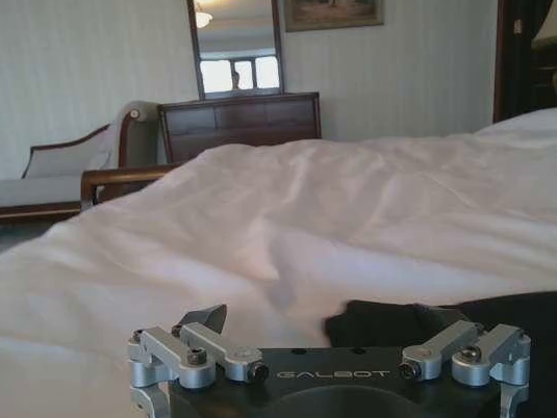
### Which is nearer to the camera, would you say: the surface at (x=213, y=134) or the surface at (x=334, y=282)? Answer in a sentence.
Of the surface at (x=213, y=134) and the surface at (x=334, y=282), nearest the camera position is the surface at (x=334, y=282).

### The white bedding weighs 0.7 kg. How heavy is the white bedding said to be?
The white bedding is said to weigh 0.7 kg.

### Is distance camera to the surface at (x=195, y=23) smaller than 20 feet?
Yes

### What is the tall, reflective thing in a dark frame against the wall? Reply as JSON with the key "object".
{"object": "mirror"}

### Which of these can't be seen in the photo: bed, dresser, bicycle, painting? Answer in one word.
Bicycle

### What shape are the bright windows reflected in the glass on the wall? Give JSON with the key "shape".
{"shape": "rectangular"}

### Is the clothes at (x=547, y=349) more in the foreground than the surface at (x=144, y=1)?
Yes

### If you stretched a string from the surface at (x=292, y=87) straight to the clothes at (x=547, y=349), how long would it be? Measure in feet. Answer in a sentence.
The distance of the surface at (x=292, y=87) from the clothes at (x=547, y=349) is about 11.2 feet.

